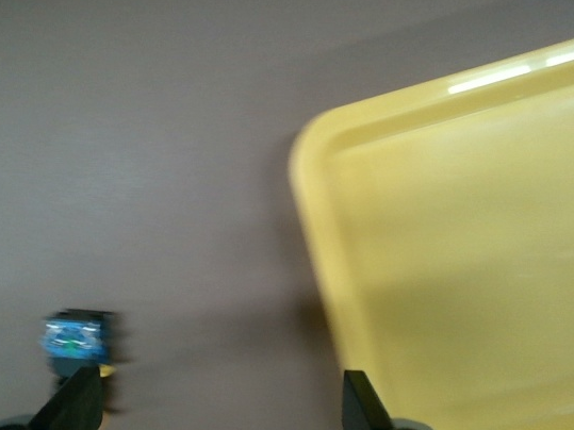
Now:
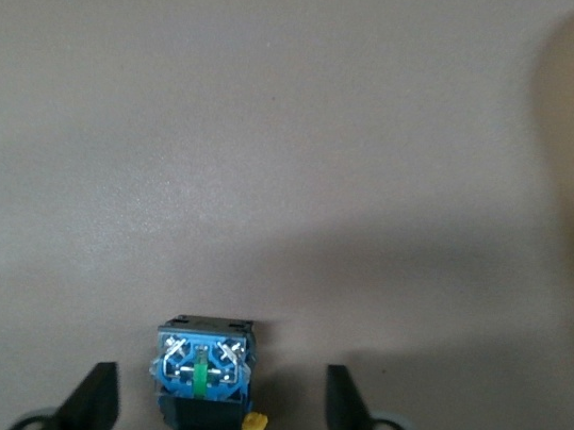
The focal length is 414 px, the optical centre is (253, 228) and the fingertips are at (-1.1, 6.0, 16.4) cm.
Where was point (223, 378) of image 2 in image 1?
[85, 346]
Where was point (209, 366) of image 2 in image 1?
[75, 339]
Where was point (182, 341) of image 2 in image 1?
[59, 326]
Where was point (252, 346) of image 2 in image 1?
[106, 327]
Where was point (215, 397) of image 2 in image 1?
[79, 356]
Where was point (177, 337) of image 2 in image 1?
[55, 324]
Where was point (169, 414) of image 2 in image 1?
[50, 366]
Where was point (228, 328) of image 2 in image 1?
[90, 318]
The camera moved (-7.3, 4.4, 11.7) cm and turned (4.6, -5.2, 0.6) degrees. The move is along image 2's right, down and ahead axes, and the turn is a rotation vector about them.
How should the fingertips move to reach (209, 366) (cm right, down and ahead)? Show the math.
In image 1: (75, 339)
Lens distortion: small
Without the rotation = (75, 339) rotated by (-4.6, 5.2, -0.6) degrees = (116, 373)
Shift in x = 116 − 209 = -93 px
Pixels from centre = 116 − 253 = -137 px
Depth = (focal length × move right − pixels from centre × move ahead) / shift = (414 × (-7.3) − (-137) × 11.7) / (-93) = (-3022.2 − (-1602.9)) / (-93) = -1419.3 / (-93) = 15.3 cm
Right of the camera = (x − centre x) × depth / focal length = (209 − 253) × 15.3 / 414 = -1.6 cm
Down from the camera = (y − centre y) × depth / focal length = (366 − 228) × 15.3 / 414 = 5.1 cm
Offset = (right, down, depth) − fingertips = (-1.6, 5.1, 15.3) − (-1.1, 6.0, 16.4) = (-0.5, -0.9, -1.1) cm
Between the fingers? yes
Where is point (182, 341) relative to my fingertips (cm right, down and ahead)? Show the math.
In image 1: (59, 326)
Lens distortion: small
Without the rotation = (59, 326) rotated by (-4.6, 5.2, -0.6) degrees = (101, 359)
Shift in x = 101 − 182 = -81 px
Pixels from centre = 101 − 253 = -152 px
Depth = (focal length × move right − pixels from centre × move ahead) / shift = (414 × (-7.3) − (-152) × 11.7) / (-81) = (-3022.2 − (-1778.4)) / (-81) = -1243.8 / (-81) = 15.4 cm
Right of the camera = (x − centre x) × depth / focal length = (182 − 253) × 15.4 / 414 = -2.6 cm
Down from the camera = (y − centre y) × depth / focal length = (341 − 228) × 15.4 / 414 = 4.2 cm
Offset = (right, down, depth) − fingertips = (-2.6, 4.2, 15.4) − (-1.1, 6.0, 16.4) = (-1.5, -1.8, -1.0) cm
Between the fingers? no
